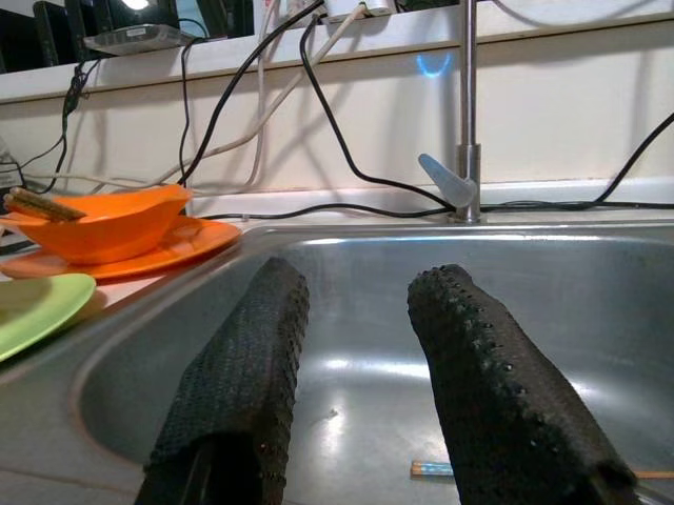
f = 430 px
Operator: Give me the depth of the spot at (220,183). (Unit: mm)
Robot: Approximately 618 mm.
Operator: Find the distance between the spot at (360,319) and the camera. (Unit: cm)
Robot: Approximately 48.4 cm.
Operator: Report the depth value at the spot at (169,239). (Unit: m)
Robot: Approximately 0.475 m.
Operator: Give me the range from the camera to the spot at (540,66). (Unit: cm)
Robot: Approximately 46.2 cm.
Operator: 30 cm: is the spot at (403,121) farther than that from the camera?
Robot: Yes.
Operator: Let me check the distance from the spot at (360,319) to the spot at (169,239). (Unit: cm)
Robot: Approximately 23.7 cm.
